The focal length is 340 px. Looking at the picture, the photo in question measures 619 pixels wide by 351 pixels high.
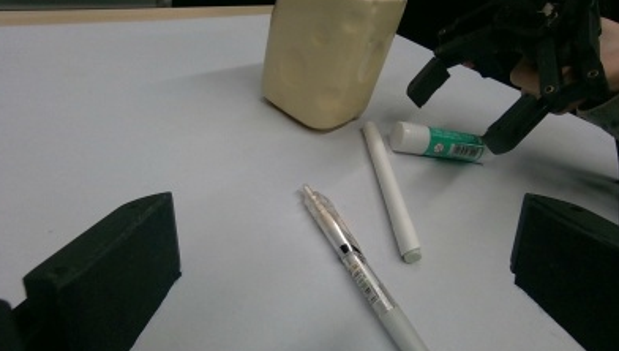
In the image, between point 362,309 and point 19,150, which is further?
point 19,150

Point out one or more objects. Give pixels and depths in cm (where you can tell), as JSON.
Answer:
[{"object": "glue stick", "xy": [438, 139], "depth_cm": 29.5}, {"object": "marker", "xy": [390, 188], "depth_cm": 24.2}, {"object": "clear pen", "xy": [359, 266]}]

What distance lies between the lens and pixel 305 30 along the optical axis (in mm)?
251

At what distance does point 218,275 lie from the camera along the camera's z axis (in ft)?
0.563

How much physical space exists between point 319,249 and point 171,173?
105 millimetres

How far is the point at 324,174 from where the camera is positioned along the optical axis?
10.04 inches

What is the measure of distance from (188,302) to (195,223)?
4.8 cm

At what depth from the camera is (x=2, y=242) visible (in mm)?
159

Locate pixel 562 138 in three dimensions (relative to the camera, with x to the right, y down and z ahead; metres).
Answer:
(0.317, -0.046, 0.421)

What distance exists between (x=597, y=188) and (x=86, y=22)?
0.553 meters

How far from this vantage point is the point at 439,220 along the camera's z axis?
24.6cm

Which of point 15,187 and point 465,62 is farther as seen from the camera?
point 465,62

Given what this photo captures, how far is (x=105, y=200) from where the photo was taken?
19.1 cm

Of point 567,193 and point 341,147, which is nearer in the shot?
point 341,147

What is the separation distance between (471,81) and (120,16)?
49.0 centimetres

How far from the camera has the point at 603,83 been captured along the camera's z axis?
19.9 centimetres

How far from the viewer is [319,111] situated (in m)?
0.276

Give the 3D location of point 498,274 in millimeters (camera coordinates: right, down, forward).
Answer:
(123, 64, 219)
